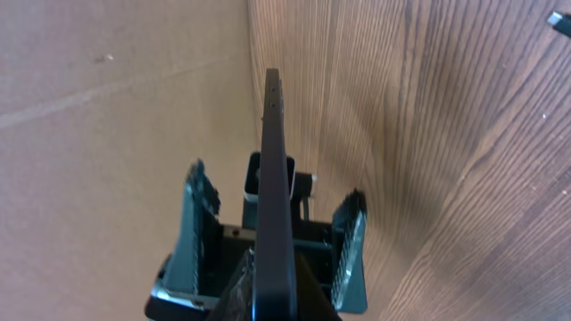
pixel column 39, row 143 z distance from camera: 34.5 centimeters.
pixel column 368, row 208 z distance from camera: 49.2 centimeters.
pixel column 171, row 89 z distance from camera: 43.8 centimeters.
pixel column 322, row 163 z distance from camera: 51.9 centimeters.
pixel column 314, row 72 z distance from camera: 43.0 centimeters.
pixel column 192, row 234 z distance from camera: 15.7 centimeters.
